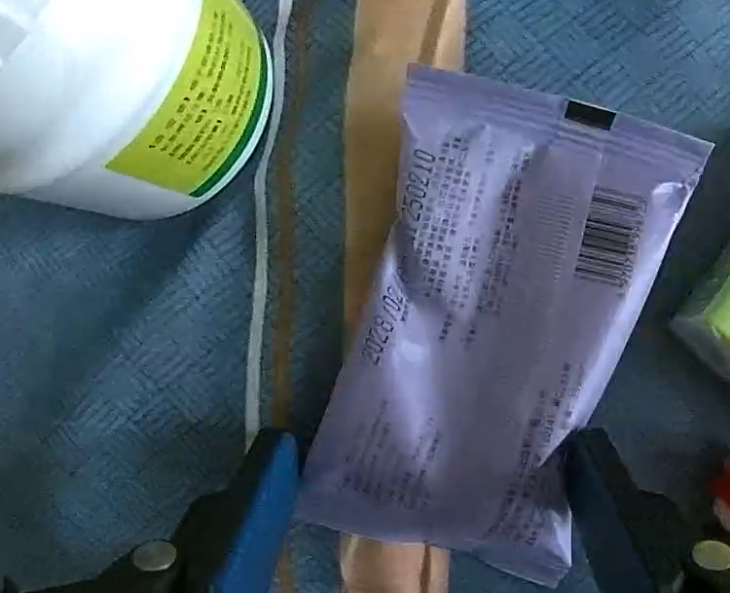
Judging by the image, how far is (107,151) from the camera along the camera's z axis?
84mm

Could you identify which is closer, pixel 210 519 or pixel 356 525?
pixel 210 519

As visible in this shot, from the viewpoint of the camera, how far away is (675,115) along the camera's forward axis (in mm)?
118

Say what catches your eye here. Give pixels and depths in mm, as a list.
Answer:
- white bottle (21, 11): 53 mm
- purple pouch (477, 322): 113 mm

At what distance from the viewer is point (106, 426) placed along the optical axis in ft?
0.437

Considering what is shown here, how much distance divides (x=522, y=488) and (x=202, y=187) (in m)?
0.089

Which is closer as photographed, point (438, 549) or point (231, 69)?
point (231, 69)

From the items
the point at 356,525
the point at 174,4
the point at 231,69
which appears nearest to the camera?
the point at 174,4

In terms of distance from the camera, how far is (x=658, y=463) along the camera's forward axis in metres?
0.120

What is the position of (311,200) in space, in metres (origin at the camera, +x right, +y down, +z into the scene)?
(-0.012, -0.021, 0.129)

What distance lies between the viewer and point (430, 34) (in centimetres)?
12.4

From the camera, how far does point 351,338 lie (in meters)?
0.127

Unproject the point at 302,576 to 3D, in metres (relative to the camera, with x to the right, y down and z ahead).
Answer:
(-0.016, 0.066, 0.130)

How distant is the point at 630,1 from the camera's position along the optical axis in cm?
11.8

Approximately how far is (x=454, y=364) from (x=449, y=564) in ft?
0.162

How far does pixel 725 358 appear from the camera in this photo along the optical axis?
0.105 meters

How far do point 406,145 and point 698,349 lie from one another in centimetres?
7.5

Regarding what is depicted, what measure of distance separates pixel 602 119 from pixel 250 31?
72mm
